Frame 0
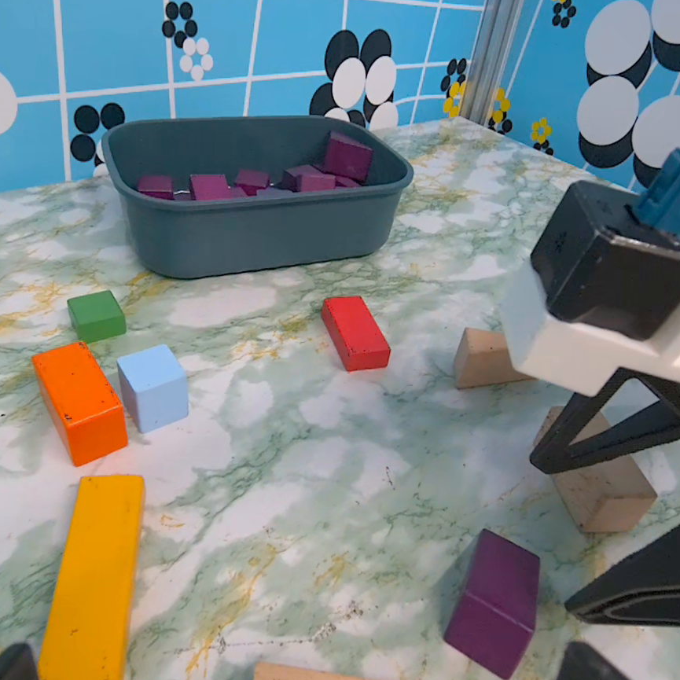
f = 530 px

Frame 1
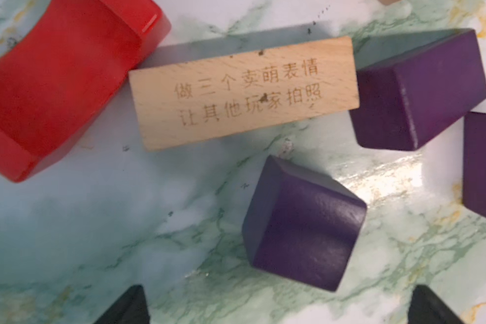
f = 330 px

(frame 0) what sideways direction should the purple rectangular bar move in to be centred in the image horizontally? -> right
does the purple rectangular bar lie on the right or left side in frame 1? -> right
